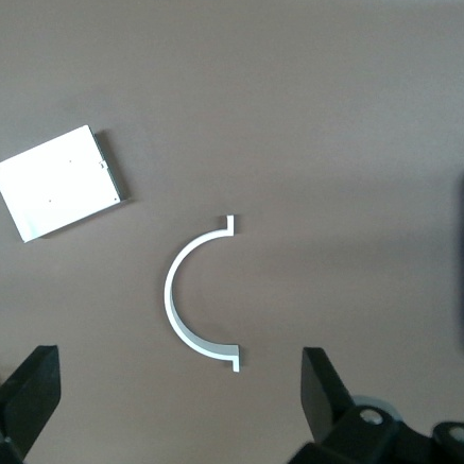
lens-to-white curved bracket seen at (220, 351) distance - 52 centimetres.
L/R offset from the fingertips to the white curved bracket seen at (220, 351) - Right: 3 centimetres.
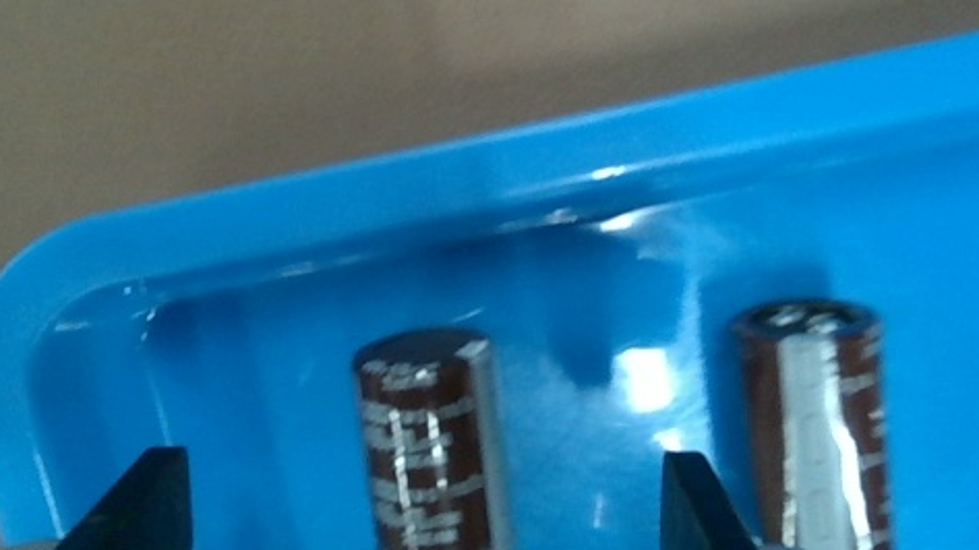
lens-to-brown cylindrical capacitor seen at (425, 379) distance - 16 centimetres.
